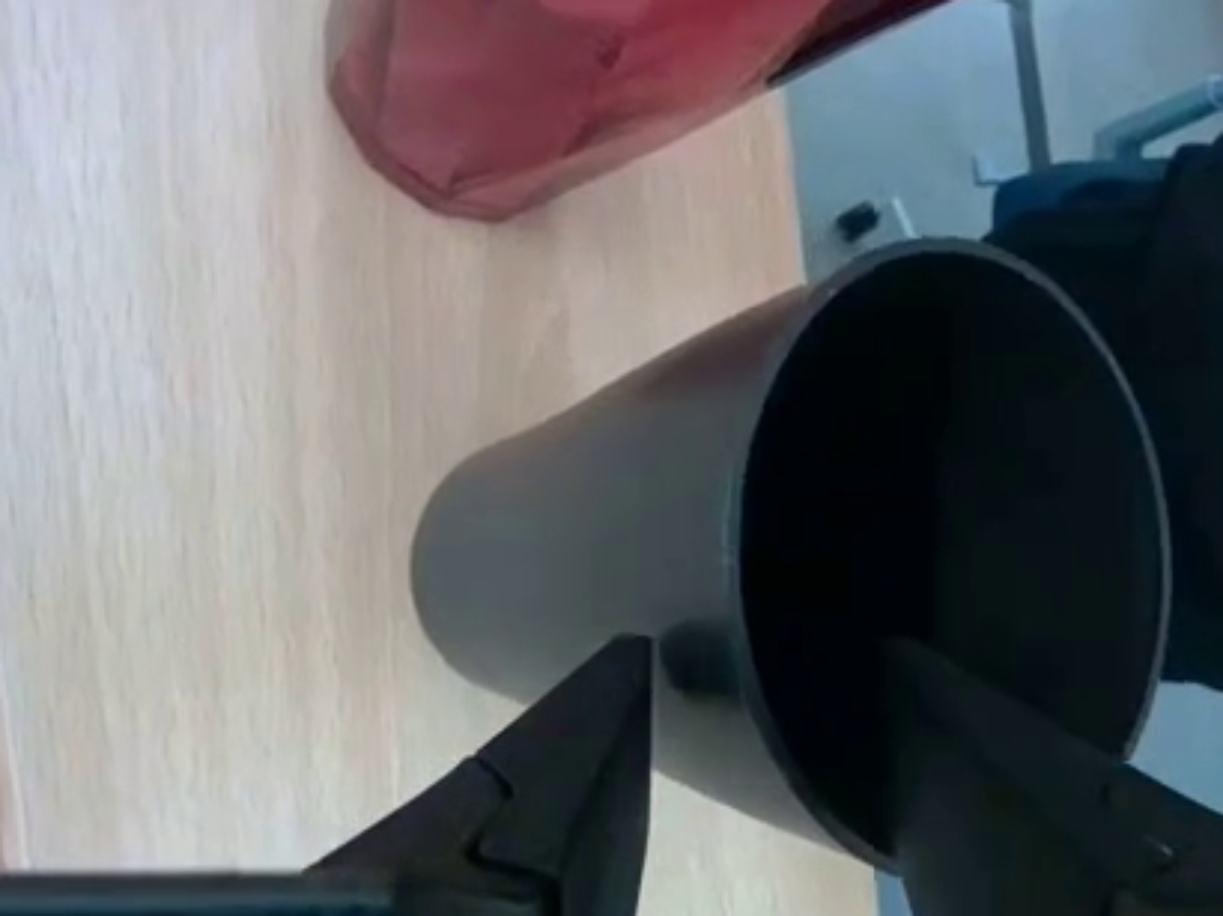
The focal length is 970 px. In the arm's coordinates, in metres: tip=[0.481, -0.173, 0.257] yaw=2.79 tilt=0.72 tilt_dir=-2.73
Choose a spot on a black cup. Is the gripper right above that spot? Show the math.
Black cup: at (621, 556)
Where the gripper would land: (477, 665)
Gap right in the image ≈ -0.014 m, ignoring height (the point only appears right of the landing spot because of the viewpoint)
Gap up in the image ≈ 0.015 m
Image right, in the arm's axes = (cos(yaw), sin(yaw)) = (cos(2.79), sin(2.79)) = (-0.939, 0.344)
Image up, in the arm's axes = (-sin(yaw), cos(yaw)) = (-0.344, -0.939)
Move = gap right · image right + gap up · image up = -0.014 · (-0.939, 0.344) + 0.015 · (-0.344, -0.939) = (0.008, -0.019) m
Goal = tip + move = (0.481, -0.173) + (0.008, -0.019) = (0.489, -0.192) m
Distance to move = √(0.008² + (-0.019)²) = 0.021 m
Lined up (within 0.02 m)? 0.021 ≥ 0.02, so no
